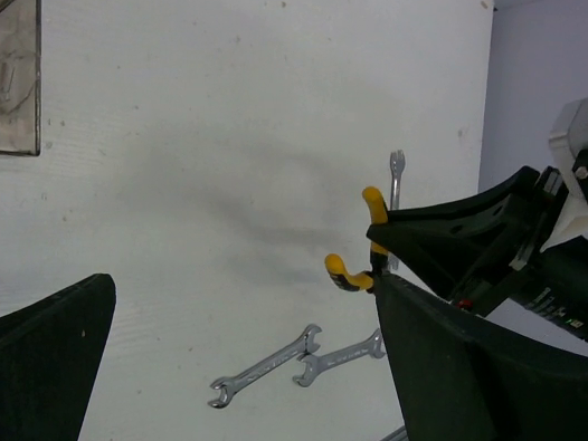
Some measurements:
How much more forward travel do the fingers need to be level with the silver wrench at 304,345?
=> About 11.6 centimetres
Determine the left-right offset of the silver wrench at 304,345 from the fingertips.
=> 5.1 centimetres to the right
